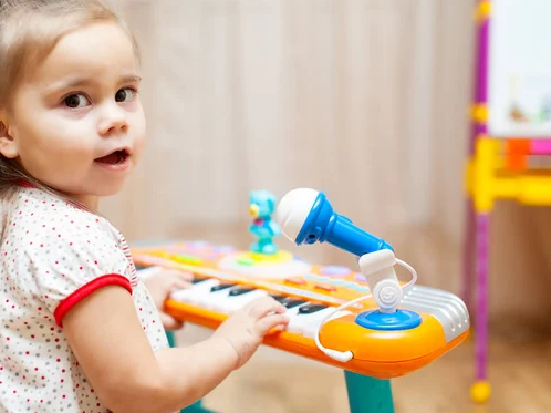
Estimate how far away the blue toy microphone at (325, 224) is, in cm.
67.5
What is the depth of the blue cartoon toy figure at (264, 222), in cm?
103.3
